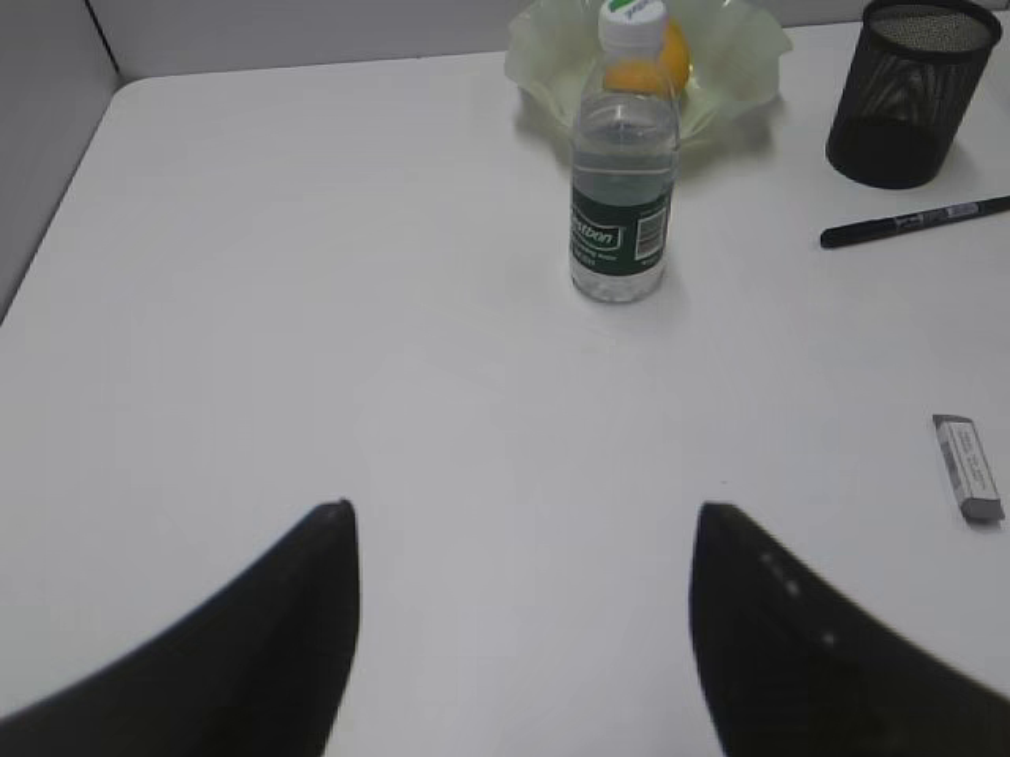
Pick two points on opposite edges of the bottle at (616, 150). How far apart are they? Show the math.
Physical size ≈ 5.5 cm
Endpoints: (571, 148), (677, 154)
Apparent size = sqrt((677 - 571)^2 + (154 - 148)^2) = 106 px
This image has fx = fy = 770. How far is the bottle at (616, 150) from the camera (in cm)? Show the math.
Depth = focal length * physical size / apparent size = 770 * 5.5 / 106 = 40.0 cm
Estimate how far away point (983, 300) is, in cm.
46.4
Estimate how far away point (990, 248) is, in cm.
49.3
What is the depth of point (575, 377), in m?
0.44
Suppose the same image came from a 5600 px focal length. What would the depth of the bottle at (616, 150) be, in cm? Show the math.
Depth = focal length * physical size / apparent size = 5600 * 5.5 / 106 = 290.6 cm
